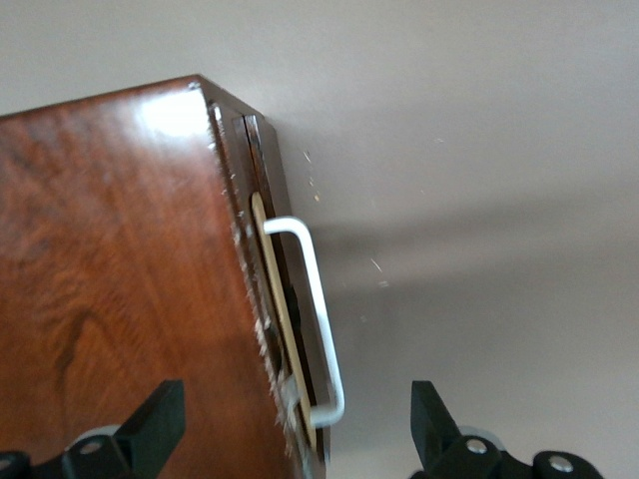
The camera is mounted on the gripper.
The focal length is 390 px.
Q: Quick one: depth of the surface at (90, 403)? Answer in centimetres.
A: about 24.2 centimetres
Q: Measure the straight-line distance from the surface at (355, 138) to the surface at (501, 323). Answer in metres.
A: about 0.273 metres
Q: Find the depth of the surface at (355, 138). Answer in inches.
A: about 16.0 inches
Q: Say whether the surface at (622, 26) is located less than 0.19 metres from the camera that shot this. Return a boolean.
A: false
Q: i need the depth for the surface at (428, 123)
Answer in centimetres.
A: about 40.2 centimetres
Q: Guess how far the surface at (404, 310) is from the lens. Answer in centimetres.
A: about 44.8 centimetres
